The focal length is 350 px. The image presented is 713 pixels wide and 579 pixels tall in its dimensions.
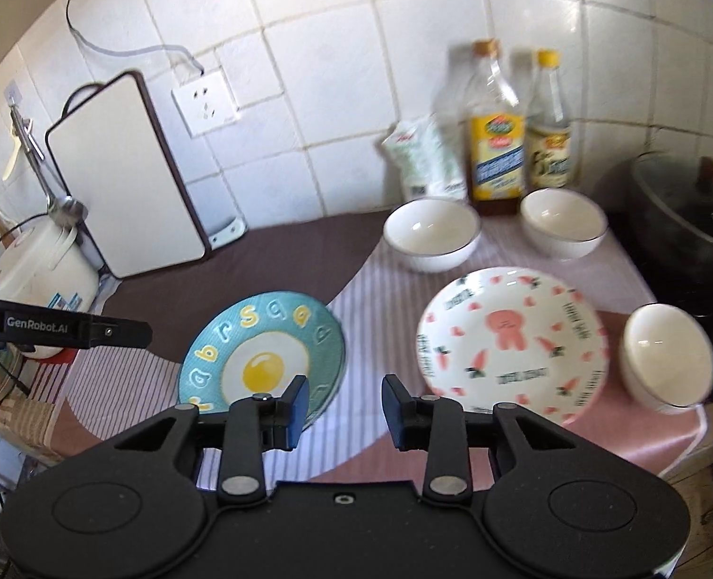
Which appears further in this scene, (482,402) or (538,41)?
(538,41)

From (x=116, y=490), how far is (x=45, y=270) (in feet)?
2.29

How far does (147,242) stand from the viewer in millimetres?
577

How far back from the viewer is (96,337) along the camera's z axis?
15.2 centimetres

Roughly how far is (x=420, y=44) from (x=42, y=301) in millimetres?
768

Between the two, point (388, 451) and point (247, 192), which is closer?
point (388, 451)

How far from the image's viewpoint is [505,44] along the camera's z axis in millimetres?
372

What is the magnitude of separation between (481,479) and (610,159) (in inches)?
22.34

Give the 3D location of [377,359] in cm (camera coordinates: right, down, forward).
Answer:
(2.4, 7.7, 37.9)

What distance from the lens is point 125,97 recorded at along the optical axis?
1.328 feet

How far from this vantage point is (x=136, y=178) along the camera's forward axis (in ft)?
1.63

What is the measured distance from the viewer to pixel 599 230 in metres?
0.37

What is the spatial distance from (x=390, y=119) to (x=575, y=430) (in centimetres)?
46.8

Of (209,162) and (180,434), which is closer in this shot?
(180,434)

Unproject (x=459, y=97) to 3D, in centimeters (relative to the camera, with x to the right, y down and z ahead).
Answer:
(15.2, -28.2, 44.4)

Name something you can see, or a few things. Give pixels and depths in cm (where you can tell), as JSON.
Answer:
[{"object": "rice cooker", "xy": [36, 271]}, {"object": "white cutting board", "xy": [122, 185], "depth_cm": 50.3}, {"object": "dark pot", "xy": [680, 209]}, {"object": "bag", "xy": [421, 159], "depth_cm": 48.5}]

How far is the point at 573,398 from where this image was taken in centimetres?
27.3

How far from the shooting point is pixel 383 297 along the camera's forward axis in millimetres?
441
